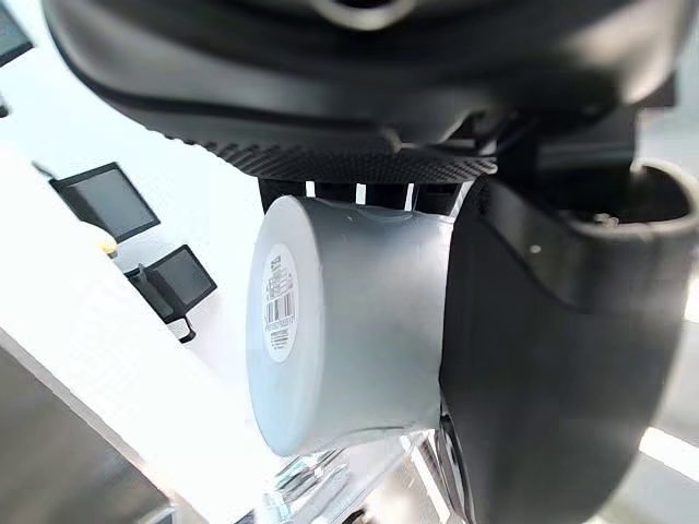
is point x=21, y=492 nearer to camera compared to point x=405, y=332 No
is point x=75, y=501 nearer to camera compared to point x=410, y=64 No
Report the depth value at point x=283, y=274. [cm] Around 7.8 centimeters
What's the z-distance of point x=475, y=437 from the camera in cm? Around 6.3 centimeters
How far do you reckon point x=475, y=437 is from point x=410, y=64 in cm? Around 6.3 centimeters
